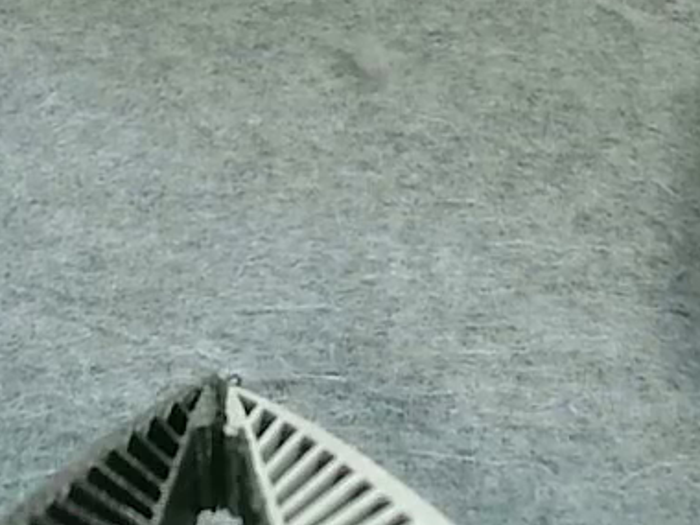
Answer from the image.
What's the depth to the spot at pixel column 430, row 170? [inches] 11 in
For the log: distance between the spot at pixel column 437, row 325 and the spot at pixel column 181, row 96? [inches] 5 in
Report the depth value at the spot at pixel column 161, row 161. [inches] 11 in
